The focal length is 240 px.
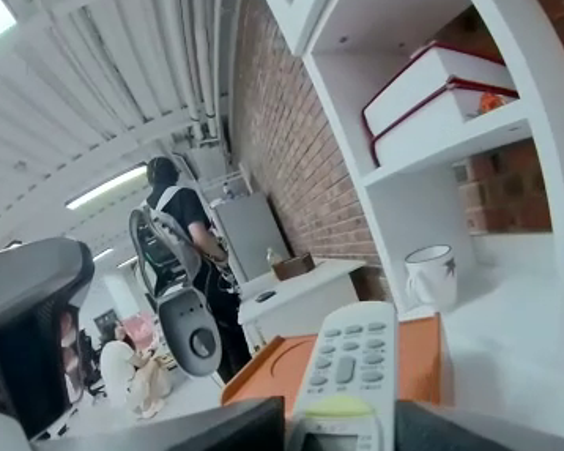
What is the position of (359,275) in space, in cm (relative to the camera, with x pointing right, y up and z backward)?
(40.9, -25.6, -119.8)

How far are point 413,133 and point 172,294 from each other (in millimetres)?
1264

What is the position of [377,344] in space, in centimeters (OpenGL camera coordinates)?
(4.4, -5.6, -9.7)

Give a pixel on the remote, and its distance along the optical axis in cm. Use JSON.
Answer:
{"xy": [347, 406], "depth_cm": 7.7}

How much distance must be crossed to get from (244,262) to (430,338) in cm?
224.0

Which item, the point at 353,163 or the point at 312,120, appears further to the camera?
the point at 312,120

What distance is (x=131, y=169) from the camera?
299.2cm

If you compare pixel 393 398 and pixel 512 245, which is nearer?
pixel 393 398

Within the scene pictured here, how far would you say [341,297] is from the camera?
996mm

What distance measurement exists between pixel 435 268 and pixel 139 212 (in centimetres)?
133.8

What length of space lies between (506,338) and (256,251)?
7.426 feet

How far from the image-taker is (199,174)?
395.2cm

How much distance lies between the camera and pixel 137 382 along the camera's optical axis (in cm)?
186.9

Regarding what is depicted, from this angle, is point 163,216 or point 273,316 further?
point 163,216

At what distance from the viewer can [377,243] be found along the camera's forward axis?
1.256 feet

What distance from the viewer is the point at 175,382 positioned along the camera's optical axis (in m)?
2.289

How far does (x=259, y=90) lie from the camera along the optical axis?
1.678 m

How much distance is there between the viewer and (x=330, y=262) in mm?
1358
